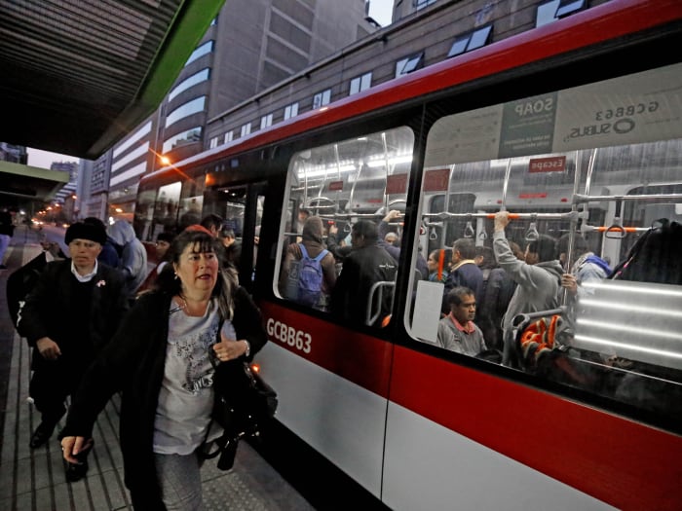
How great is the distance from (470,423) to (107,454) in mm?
2698

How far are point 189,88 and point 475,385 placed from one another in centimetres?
4404

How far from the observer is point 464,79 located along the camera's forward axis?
197 centimetres

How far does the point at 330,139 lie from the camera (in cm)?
275

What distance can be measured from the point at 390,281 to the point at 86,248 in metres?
2.15

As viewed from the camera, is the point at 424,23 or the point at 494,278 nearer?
the point at 494,278

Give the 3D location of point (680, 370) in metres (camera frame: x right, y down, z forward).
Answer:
(1.18, 0.40, 1.34)

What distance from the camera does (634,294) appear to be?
4.80ft

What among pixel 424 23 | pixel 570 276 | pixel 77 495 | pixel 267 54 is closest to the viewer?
pixel 570 276

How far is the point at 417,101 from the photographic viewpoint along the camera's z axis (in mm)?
2170

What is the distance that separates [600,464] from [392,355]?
1.01m

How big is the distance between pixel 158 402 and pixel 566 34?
238cm

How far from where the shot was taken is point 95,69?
3611mm

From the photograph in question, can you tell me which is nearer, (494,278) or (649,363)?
(649,363)

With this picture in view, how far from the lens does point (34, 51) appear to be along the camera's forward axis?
10.9ft

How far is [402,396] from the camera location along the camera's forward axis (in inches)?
80.8

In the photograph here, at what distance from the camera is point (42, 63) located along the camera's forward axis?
3.54 metres

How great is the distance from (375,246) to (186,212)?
145 inches

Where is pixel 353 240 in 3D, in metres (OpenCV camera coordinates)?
(0.08, -0.10, 2.66)

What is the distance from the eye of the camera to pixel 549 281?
5.81ft

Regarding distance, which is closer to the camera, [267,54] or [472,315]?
[472,315]

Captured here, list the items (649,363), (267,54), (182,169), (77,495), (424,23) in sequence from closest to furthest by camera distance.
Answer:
1. (649,363)
2. (77,495)
3. (182,169)
4. (424,23)
5. (267,54)

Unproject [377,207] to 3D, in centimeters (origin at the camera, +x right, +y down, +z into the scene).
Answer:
(25, -32, 260)
